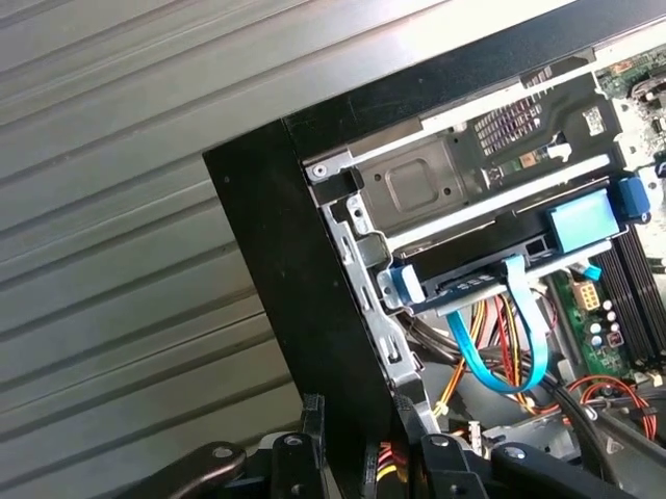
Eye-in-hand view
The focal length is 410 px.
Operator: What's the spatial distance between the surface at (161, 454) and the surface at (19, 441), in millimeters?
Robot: ~122 mm
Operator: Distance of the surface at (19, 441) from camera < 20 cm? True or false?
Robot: False.
